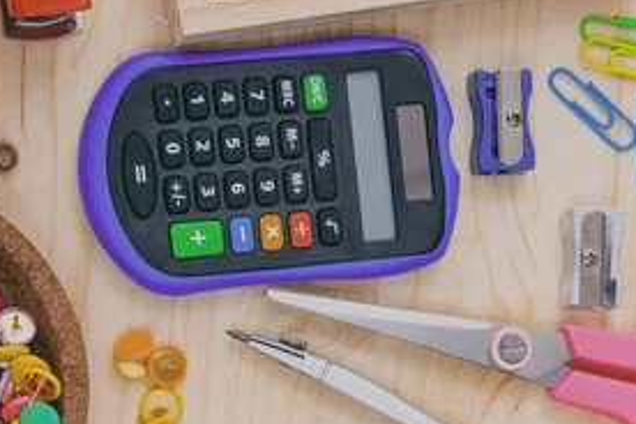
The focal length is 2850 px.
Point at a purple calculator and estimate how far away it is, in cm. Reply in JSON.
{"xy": [273, 164], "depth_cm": 68.0}
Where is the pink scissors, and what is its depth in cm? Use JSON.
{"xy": [621, 376], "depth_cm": 71.2}
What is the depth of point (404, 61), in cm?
68.6
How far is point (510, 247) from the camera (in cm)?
70.5
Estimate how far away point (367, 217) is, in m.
0.69
